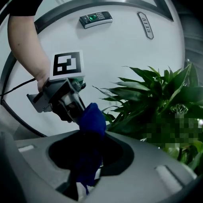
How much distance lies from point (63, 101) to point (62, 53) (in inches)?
3.59

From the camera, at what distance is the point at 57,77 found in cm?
7.7

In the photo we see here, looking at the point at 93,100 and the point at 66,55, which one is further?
the point at 93,100

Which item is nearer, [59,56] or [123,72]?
[59,56]

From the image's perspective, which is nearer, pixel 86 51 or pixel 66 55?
pixel 66 55

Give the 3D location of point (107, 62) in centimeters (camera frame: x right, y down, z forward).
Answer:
(4.3, -25.5, 35.6)

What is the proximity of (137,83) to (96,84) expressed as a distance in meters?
0.280

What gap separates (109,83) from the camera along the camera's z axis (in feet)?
1.466

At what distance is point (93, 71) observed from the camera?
0.366 meters

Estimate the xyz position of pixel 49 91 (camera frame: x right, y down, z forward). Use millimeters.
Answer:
(-89, -17, 81)

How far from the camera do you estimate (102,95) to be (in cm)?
48.5

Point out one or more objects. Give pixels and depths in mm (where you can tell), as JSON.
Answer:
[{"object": "keypad", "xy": [95, 18]}, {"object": "blue cloth", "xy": [92, 117], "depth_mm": 81}]

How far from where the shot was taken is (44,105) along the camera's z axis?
91 millimetres

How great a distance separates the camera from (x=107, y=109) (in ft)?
1.901

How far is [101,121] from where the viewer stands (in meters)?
0.086

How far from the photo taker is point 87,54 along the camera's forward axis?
300mm

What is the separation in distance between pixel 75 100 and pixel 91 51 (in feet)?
1.169
